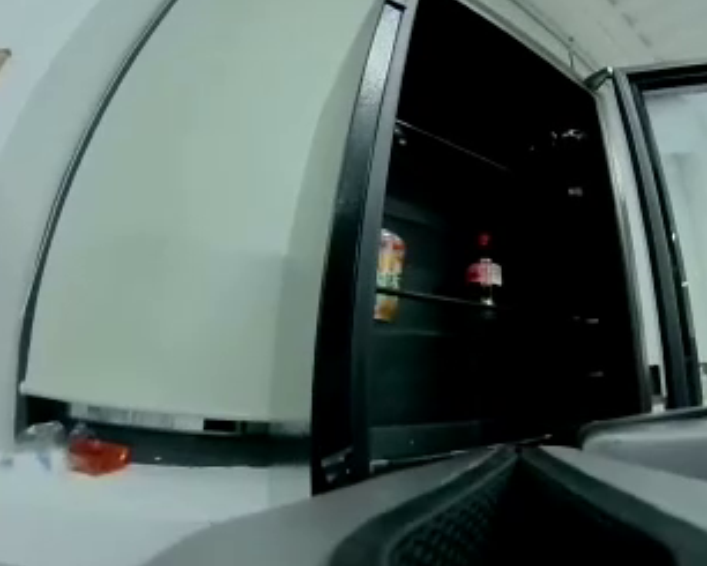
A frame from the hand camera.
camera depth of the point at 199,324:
0.756 meters
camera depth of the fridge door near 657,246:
0.297 meters
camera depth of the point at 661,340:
0.286 meters
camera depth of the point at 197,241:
0.790 meters
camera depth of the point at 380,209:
0.252 meters
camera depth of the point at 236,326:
0.779 meters
